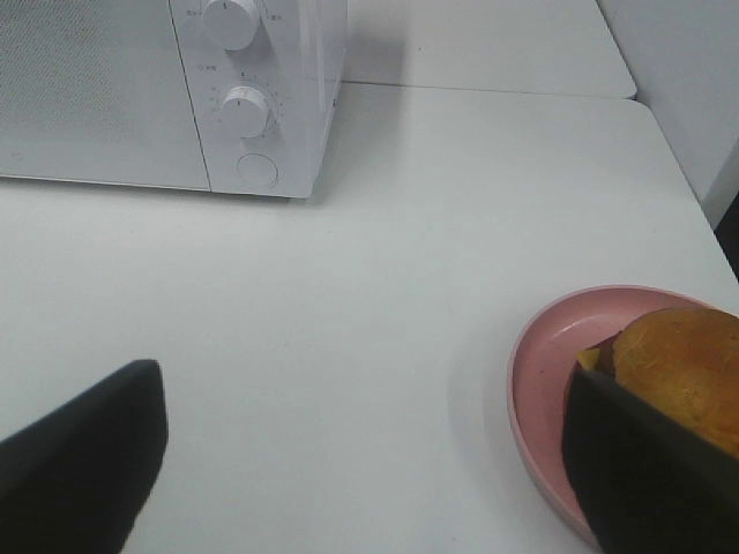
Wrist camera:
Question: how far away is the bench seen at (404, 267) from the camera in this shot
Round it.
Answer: Maybe 48 cm.

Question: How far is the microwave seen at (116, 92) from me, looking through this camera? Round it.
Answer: Close to 46 cm.

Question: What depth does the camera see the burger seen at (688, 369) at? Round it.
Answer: Estimated at 29 cm.

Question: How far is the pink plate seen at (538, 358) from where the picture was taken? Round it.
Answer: Its depth is about 41 cm.

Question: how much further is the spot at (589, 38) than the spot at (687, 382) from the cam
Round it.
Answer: Roughly 50 cm.

